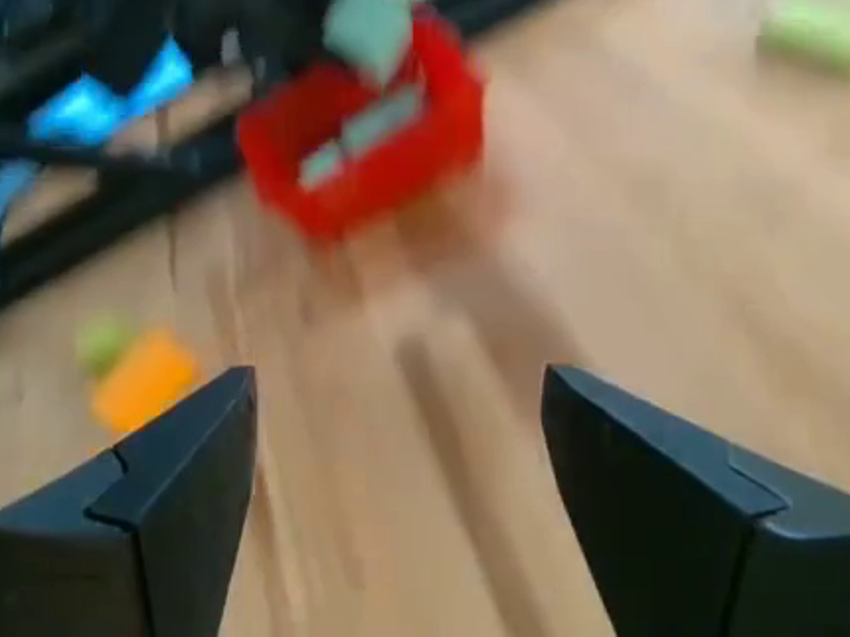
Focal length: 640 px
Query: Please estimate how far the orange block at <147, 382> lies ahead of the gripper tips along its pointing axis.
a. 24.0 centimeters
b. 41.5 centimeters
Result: a. 24.0 centimeters
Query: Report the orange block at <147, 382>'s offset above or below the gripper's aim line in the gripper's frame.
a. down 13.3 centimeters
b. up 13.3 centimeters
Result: a. down 13.3 centimeters
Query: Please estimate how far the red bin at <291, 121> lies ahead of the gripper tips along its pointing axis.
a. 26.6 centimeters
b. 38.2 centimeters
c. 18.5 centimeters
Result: b. 38.2 centimeters
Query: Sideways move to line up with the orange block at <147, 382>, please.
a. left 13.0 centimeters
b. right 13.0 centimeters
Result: a. left 13.0 centimeters
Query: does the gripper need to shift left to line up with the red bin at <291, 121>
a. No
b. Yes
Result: b. Yes
